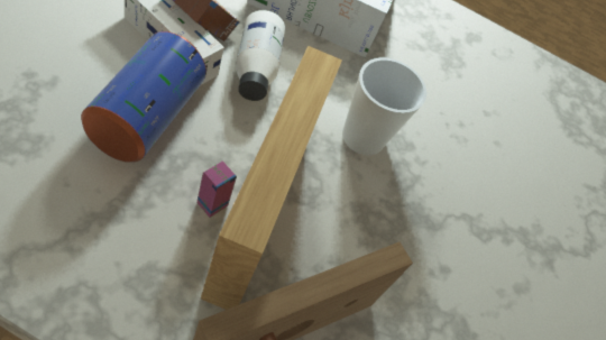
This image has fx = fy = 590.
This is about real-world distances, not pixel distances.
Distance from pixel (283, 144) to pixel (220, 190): 8 cm
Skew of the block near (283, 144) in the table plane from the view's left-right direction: 72°
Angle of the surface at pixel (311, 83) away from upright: 90°
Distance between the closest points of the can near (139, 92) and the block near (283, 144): 9 cm
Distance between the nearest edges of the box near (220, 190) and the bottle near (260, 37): 11 cm
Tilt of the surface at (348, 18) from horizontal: 90°
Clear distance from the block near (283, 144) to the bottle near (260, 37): 3 cm
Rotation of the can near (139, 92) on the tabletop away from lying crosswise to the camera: 66°
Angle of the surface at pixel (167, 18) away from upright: 89°
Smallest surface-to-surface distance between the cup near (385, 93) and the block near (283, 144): 3 cm
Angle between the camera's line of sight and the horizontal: 53°
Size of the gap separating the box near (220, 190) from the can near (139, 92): 6 cm
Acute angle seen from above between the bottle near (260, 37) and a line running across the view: 84°
